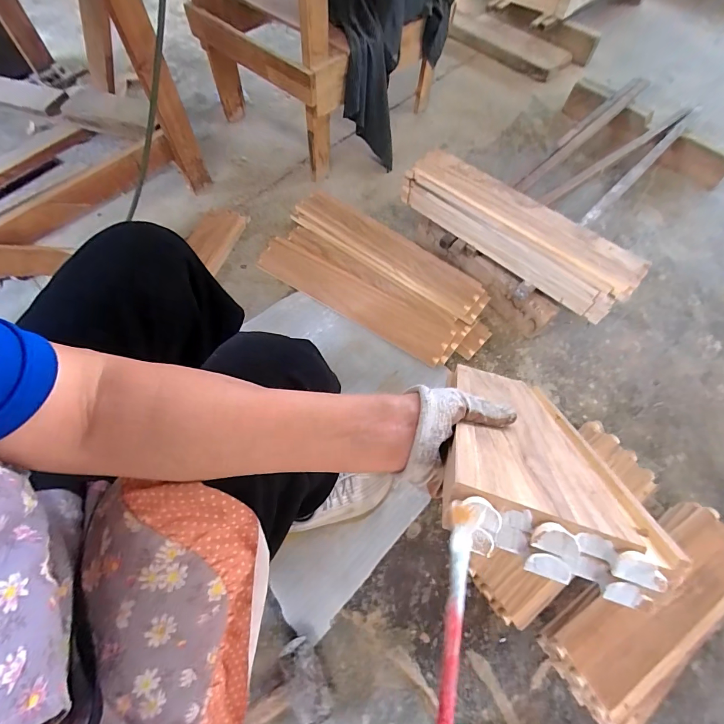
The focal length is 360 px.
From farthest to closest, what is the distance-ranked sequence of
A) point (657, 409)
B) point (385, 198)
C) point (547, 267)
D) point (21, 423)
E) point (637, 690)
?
point (385, 198)
point (657, 409)
point (547, 267)
point (637, 690)
point (21, 423)

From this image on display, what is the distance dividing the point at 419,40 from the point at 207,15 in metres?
0.634

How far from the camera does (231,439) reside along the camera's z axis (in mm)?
253

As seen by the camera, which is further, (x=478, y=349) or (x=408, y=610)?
(x=478, y=349)

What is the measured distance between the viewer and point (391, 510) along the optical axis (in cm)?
70.5

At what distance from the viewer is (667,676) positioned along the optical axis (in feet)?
1.751

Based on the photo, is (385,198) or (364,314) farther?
(385,198)

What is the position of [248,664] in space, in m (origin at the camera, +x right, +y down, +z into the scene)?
(-0.106, 0.284, 0.338)

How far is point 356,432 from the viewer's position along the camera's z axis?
265 millimetres

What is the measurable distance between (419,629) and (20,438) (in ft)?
2.162

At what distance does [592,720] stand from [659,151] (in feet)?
4.758

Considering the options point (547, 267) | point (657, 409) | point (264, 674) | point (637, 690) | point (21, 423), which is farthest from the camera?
point (657, 409)

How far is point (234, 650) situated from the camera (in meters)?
0.337

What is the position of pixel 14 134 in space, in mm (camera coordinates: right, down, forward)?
(-1152, -754, 1199)

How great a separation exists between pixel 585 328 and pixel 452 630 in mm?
942

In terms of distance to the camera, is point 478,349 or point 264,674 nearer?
point 264,674

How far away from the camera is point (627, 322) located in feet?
3.052

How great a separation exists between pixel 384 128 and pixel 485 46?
2.383 ft

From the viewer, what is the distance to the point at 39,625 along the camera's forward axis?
0.203 metres

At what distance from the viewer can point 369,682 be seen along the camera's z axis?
59.5 cm

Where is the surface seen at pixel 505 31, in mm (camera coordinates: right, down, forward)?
(607, -1395, 1524)

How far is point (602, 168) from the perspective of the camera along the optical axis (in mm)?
1045

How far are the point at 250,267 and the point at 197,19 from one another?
0.642 meters
